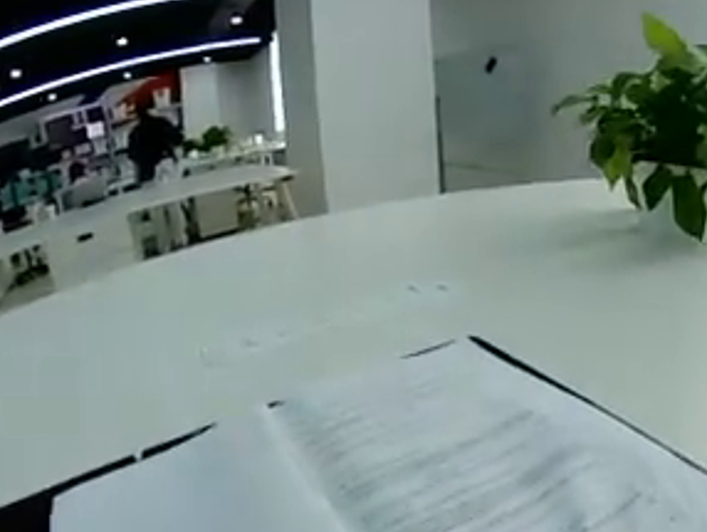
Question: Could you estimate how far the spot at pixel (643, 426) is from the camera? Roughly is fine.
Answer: around 0.30 m

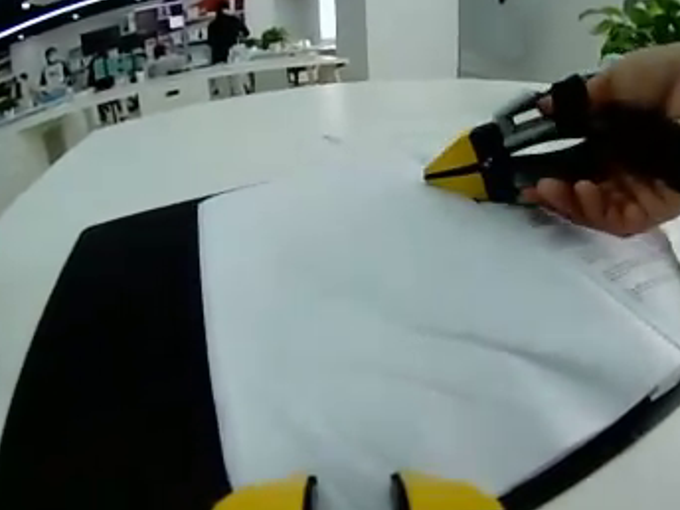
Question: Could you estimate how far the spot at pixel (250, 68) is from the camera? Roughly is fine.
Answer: around 2.32 m

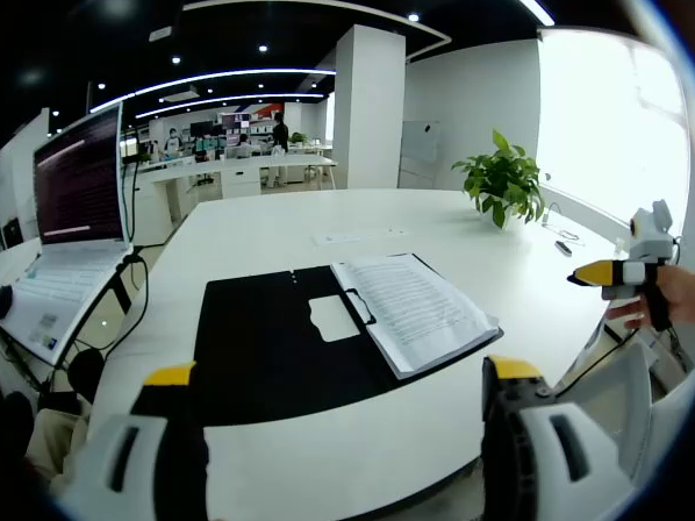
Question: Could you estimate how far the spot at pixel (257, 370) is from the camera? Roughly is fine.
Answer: around 0.29 m

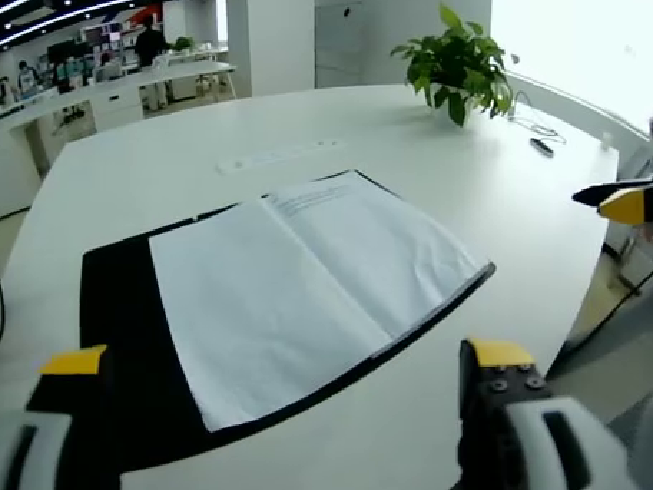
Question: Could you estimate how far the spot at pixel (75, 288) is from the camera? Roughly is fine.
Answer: around 0.29 m

